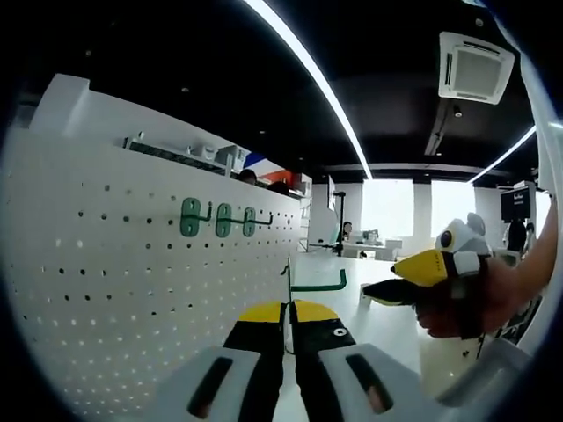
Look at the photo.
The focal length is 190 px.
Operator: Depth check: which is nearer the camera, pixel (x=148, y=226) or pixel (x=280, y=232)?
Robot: pixel (x=148, y=226)
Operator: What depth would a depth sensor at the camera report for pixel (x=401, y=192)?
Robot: about 4821 mm
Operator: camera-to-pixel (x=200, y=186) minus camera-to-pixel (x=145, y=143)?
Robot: about -1364 mm
